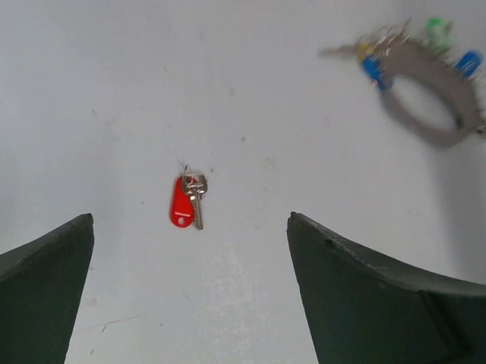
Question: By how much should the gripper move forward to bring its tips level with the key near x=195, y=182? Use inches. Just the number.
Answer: 4.6

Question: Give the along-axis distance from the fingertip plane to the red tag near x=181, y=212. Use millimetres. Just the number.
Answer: 91

